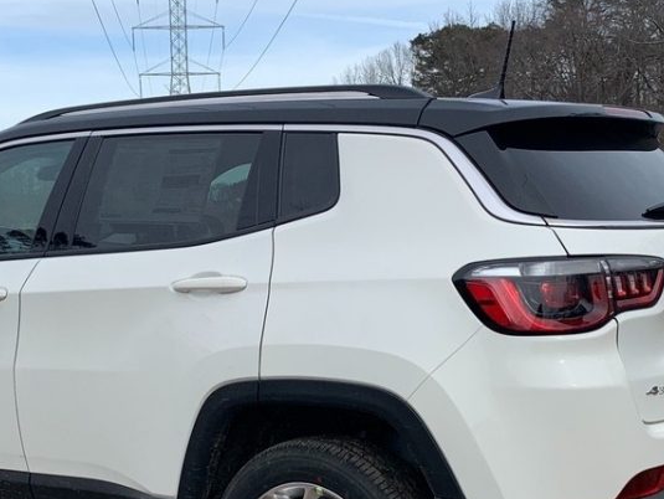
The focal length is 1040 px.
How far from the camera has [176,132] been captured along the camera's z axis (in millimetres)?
3742

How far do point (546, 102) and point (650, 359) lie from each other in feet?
3.23

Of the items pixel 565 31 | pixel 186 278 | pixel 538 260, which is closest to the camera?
pixel 538 260

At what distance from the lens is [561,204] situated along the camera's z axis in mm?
3083

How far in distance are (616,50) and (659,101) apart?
11.7ft

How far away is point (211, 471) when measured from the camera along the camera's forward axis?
3.35 metres

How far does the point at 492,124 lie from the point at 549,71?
48783mm

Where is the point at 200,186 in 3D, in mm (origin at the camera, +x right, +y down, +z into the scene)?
(-460, -219, 3602)

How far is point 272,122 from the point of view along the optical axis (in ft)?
11.6

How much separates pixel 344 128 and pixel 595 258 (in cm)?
92

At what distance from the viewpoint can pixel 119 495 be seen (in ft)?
11.5

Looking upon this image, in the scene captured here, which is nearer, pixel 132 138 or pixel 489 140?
pixel 489 140

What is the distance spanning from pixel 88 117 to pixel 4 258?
0.64 meters

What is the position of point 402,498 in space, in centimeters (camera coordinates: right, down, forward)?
(20, 72, 298)

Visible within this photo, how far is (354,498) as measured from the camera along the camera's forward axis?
302cm

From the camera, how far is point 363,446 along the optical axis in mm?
3112

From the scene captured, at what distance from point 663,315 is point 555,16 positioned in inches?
1996

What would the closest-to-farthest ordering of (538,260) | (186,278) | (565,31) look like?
(538,260)
(186,278)
(565,31)

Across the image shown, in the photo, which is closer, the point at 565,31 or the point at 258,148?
the point at 258,148

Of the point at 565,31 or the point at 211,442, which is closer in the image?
the point at 211,442

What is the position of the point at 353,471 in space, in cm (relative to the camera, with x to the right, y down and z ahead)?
(6, 65, 303)

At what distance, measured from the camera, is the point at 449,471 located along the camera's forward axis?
2.91m

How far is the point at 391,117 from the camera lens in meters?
3.30
